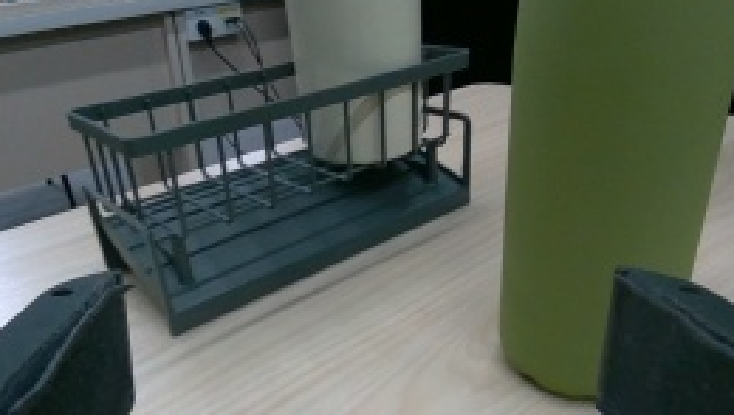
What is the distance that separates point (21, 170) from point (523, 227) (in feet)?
5.090

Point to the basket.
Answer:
(272, 201)

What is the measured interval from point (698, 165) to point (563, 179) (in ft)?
0.137

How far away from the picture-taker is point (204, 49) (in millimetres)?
1703

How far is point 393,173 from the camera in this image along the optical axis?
43.1 cm

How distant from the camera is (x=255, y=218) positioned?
36.7 cm

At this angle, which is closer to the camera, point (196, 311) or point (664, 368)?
point (664, 368)

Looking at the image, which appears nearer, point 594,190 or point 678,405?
point 678,405

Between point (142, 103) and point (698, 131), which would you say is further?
point (142, 103)

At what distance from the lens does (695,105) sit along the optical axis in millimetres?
198

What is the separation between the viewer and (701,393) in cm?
7.7

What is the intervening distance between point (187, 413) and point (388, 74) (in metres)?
0.213

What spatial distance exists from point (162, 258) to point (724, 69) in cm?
26.3

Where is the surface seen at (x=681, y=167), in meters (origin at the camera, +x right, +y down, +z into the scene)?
(0.101, -0.012, 0.207)

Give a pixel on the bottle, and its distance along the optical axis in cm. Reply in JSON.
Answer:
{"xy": [616, 131], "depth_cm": 20.2}

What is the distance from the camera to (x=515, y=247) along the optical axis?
0.244 metres

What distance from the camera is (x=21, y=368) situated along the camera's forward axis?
0.212 feet

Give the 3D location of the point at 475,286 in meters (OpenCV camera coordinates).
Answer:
(0.058, 0.044, 0.338)

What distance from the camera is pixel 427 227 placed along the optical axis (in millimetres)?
412
